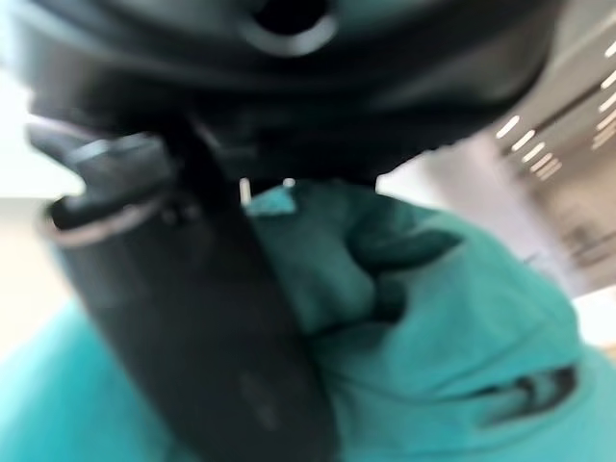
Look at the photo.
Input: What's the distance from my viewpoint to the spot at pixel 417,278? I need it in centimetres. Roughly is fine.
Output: Roughly 7 cm.
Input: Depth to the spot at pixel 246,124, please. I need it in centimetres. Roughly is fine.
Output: The spot at pixel 246,124 sits about 6 cm away.
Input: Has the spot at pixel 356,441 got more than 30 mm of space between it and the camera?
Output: yes
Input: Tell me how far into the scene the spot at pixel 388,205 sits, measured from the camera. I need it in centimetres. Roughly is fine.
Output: The spot at pixel 388,205 sits about 8 cm away.
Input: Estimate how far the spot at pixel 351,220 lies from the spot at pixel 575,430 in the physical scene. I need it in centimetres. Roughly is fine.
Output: Looks like 6 cm.
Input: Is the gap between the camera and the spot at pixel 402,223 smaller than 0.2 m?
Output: yes
